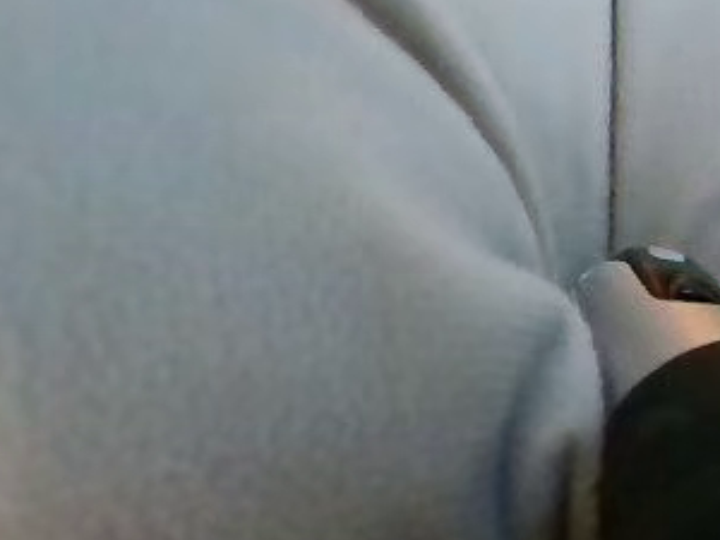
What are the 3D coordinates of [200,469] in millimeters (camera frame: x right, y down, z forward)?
(-14, 18, 67)

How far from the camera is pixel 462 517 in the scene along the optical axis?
7.0 centimetres

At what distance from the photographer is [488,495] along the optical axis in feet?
0.232

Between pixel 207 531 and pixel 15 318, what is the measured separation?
0.023m

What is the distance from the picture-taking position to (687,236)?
0.321 feet

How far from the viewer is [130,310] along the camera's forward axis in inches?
2.70

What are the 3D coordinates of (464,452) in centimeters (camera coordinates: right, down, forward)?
(1.0, 1.8, 7.1)

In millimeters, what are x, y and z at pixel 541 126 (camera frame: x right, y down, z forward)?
(24, -19, 102)

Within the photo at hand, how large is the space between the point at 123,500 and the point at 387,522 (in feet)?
0.075

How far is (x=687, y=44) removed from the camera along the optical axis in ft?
0.361

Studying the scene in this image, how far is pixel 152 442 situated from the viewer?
67 millimetres

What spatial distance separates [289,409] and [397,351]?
0.011 m

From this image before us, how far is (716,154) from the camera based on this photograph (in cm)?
10.1

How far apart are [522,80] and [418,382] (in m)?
0.050

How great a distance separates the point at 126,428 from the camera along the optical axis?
67 millimetres

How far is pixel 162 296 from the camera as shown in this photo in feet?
0.227
